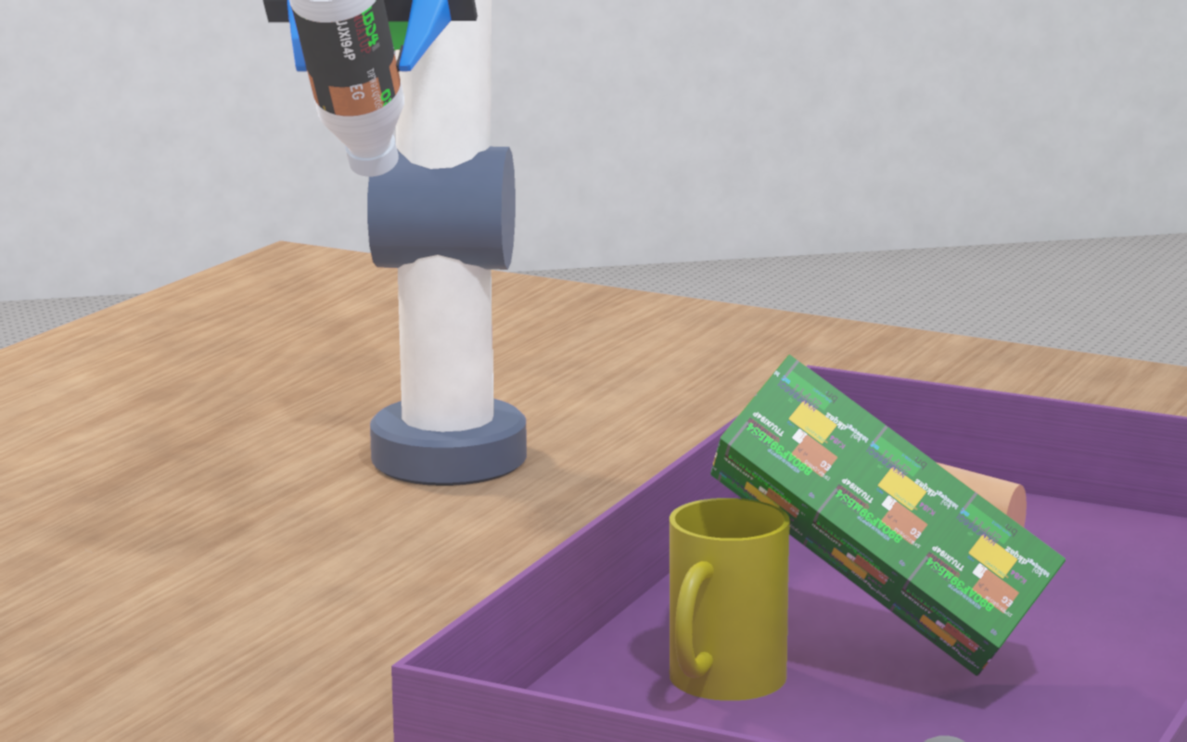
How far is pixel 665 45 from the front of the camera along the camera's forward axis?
197.67 inches

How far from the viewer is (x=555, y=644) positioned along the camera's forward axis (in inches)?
61.12

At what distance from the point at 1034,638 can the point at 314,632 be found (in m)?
0.450

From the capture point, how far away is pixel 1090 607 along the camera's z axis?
163.7 centimetres

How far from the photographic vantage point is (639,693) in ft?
4.975

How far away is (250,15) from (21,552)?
10.534 ft

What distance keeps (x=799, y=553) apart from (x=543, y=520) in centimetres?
18.8

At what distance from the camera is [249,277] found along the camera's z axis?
2.417 m

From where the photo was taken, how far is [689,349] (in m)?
2.188

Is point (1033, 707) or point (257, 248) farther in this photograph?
point (257, 248)

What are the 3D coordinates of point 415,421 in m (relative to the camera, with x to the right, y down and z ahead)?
(-0.131, 0.037, 1.884)

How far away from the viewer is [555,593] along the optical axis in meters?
1.543

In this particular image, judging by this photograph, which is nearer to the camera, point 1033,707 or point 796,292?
point 1033,707

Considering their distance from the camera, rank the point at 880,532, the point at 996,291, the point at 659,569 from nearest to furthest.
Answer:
1. the point at 880,532
2. the point at 659,569
3. the point at 996,291

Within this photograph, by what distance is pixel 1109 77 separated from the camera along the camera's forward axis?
5220 millimetres

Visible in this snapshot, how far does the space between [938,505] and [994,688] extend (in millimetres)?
120

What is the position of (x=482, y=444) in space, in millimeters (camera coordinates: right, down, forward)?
(-80, 54, 1862)
